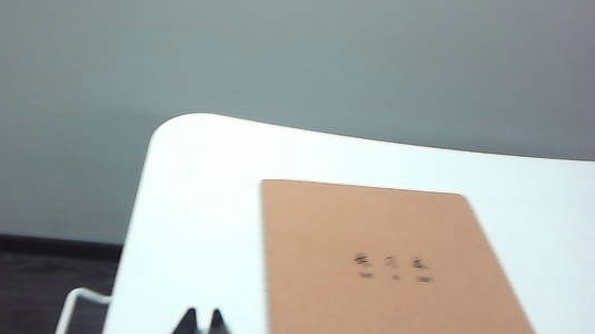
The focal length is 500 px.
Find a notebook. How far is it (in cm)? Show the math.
Pixel: (392, 296)
Edge pixels: (267, 285), (509, 285)
Apparent size = 509 - 267 = 242 px
Real size ≈ 17.7 cm
Depth = focal length × real size / apparent size = 500 × 17.7 / 242 = 36.6 cm
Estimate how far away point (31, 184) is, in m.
1.029
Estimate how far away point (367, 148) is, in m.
0.482
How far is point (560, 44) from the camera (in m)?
0.813
